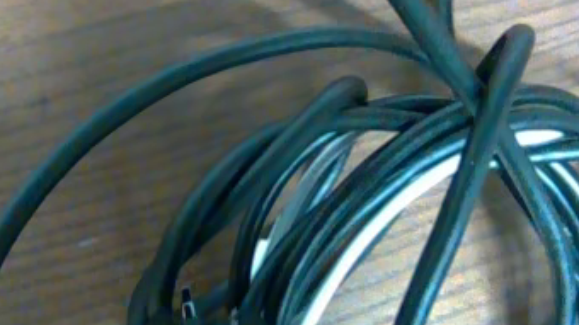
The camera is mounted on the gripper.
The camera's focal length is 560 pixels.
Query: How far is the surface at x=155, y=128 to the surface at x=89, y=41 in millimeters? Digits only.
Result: 27
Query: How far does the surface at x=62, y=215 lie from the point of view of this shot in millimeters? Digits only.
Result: 124
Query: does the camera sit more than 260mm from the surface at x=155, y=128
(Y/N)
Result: N
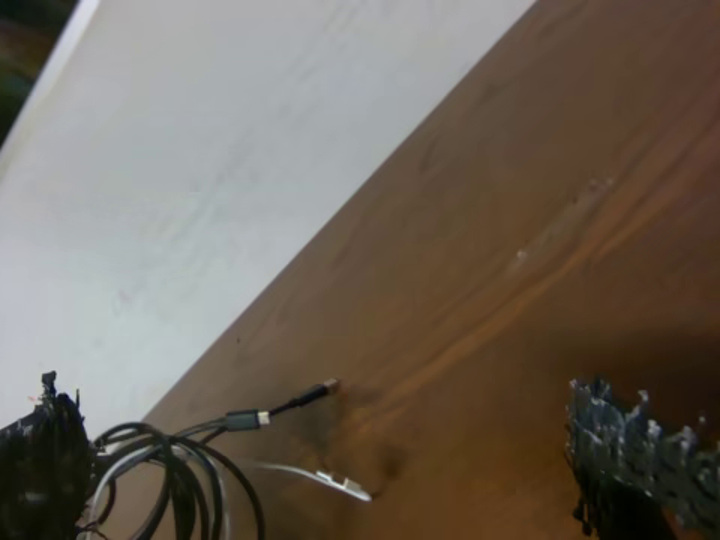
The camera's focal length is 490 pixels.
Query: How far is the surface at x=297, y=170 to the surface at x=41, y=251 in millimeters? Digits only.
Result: 356
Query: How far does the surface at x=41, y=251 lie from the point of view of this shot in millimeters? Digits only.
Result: 604
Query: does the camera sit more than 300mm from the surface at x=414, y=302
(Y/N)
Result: Y
